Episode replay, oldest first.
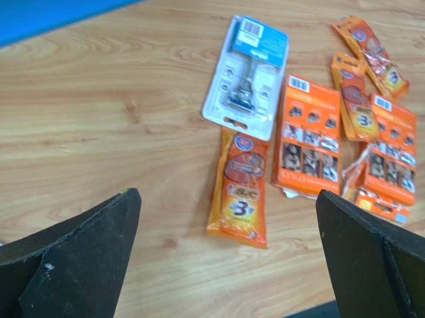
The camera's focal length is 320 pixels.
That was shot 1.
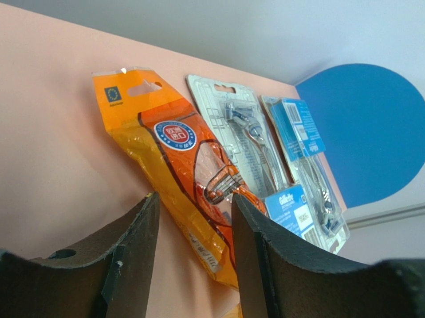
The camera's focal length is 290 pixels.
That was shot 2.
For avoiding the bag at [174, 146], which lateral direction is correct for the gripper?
Right.
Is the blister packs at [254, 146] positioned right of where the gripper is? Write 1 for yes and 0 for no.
1
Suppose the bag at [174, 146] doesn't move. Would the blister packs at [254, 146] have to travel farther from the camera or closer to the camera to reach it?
Closer.
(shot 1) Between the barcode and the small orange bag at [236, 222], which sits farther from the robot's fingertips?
The barcode.
